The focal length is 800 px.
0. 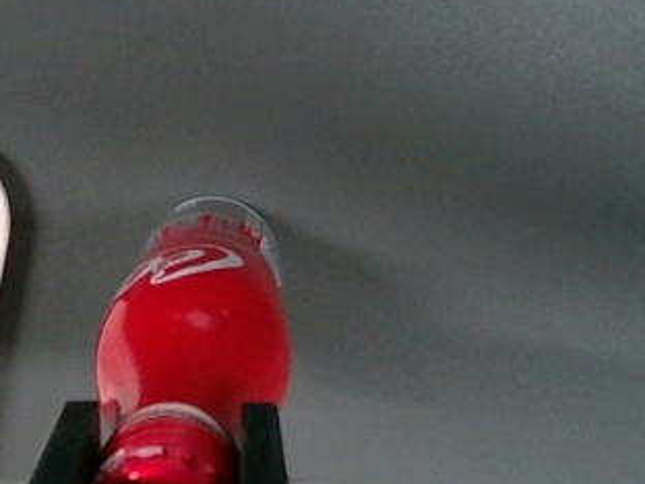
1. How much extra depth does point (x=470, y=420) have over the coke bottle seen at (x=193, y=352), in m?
around 0.171 m
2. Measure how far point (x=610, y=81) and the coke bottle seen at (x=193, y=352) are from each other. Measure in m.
around 0.220 m
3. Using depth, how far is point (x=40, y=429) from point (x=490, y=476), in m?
around 0.186 m
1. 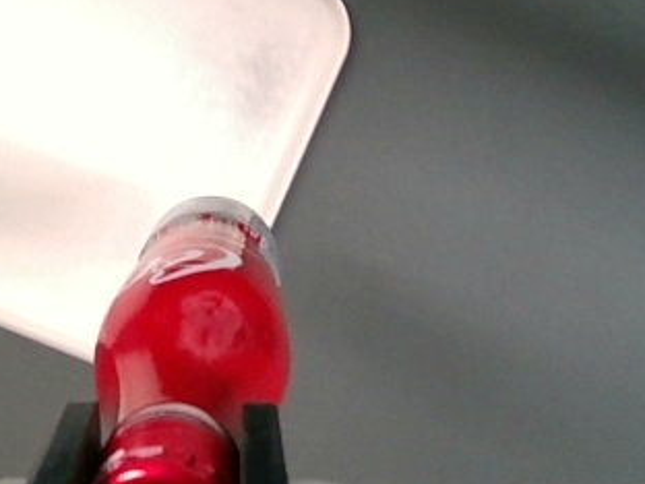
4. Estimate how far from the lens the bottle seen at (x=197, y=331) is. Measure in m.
around 0.179 m
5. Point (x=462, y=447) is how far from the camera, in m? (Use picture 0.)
around 0.345 m
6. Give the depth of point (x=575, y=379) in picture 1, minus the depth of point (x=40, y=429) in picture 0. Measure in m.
0.227 m
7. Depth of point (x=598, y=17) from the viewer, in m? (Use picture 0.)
around 0.314 m
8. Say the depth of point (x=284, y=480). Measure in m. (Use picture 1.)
around 0.123 m
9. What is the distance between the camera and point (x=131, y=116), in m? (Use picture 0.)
around 0.298 m
